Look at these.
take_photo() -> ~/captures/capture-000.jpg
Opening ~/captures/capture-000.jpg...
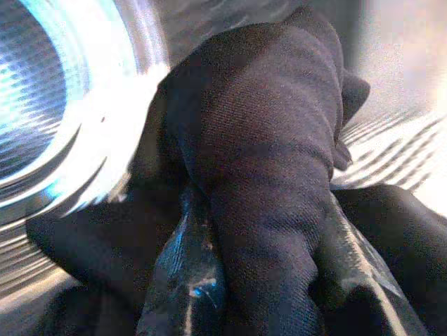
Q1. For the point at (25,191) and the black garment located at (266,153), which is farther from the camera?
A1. point at (25,191)

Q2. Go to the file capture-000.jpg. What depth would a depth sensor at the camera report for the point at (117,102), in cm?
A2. 46.4

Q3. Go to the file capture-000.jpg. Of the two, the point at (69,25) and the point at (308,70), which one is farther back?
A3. point at (69,25)

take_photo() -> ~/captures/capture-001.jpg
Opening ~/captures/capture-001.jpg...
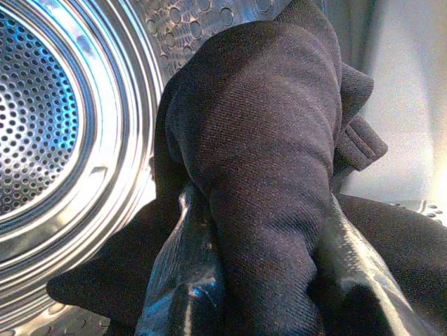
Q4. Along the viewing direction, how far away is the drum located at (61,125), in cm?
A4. 48.7

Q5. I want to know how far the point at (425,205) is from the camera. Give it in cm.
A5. 20.5

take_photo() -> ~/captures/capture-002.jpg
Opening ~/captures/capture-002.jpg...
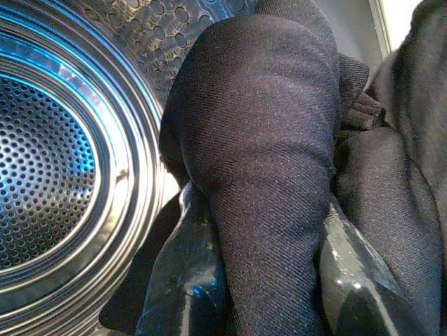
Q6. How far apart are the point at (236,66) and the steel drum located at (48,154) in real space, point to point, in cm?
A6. 54.0

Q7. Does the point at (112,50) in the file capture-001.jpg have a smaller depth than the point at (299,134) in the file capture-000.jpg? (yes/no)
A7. no

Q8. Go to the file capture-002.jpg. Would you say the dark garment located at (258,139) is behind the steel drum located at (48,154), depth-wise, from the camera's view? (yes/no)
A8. no

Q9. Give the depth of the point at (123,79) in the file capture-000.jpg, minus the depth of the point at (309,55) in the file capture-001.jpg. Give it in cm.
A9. 38.2

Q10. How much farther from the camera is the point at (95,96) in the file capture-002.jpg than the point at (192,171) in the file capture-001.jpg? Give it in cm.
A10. 45.5

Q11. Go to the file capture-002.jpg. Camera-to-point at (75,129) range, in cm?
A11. 52.9

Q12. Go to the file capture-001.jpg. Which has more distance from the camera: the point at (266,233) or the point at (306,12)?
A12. point at (306,12)

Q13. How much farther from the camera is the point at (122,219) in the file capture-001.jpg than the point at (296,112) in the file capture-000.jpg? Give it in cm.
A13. 43.7

